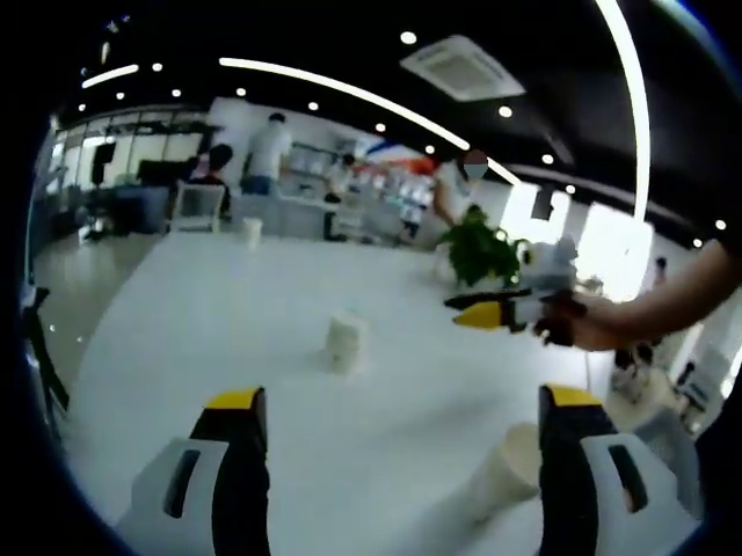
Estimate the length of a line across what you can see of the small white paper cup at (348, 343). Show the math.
True span ~ 5.8 cm
Endpoints: (325, 338), (363, 347)
Span in pixels = sqrt((363 - 325)**2 + (347 - 338)**2) = 39 px
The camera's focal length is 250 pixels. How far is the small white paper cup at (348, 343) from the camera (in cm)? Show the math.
Depth = focal length * true span / span in pixels = 250 * 5.8 / 39 = 37.2 cm
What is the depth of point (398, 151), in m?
5.199
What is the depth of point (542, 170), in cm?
384.4
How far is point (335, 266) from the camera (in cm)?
80.3
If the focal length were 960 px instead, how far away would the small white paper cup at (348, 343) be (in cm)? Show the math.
Depth = focal length * true span / span in pixels = 960 * 5.8 / 39 = 142.8 cm
